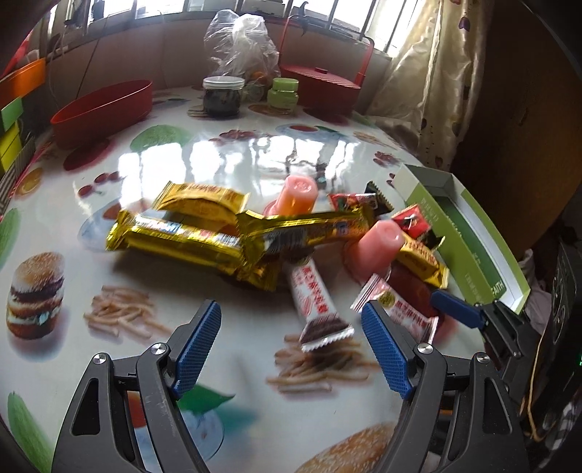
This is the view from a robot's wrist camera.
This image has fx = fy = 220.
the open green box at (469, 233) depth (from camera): 26 cm
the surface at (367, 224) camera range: 19 cm
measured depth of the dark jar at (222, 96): 29 cm
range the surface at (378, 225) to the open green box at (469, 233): 24 cm
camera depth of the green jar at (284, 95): 34 cm
